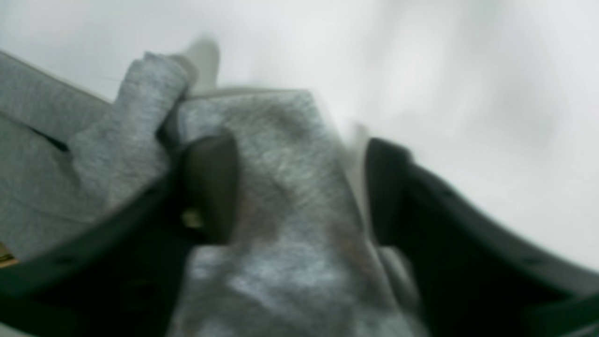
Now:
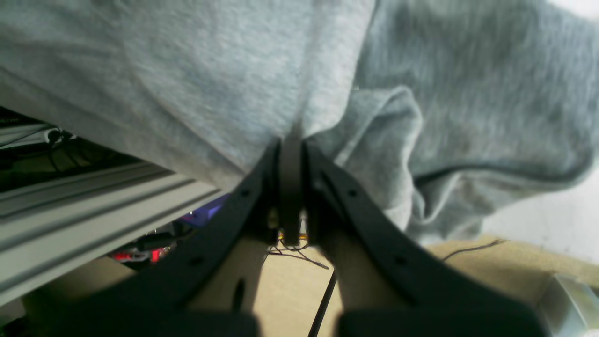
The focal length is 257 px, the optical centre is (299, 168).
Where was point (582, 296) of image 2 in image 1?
out of view
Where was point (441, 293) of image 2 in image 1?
on the gripper
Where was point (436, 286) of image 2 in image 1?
on the gripper
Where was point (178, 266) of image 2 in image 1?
on the gripper
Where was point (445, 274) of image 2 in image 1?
on the gripper
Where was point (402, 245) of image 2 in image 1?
on the gripper
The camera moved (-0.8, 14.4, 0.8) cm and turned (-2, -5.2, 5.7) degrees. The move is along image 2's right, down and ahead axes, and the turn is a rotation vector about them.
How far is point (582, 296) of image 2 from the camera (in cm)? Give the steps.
Match in image 1: out of view, so can't triangulate
Depth by eye ≈ 70.8 cm
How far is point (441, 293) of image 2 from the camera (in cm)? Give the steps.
Match in image 1: it moves with the camera, so can't triangulate
Depth by eye ≈ 5.0 cm
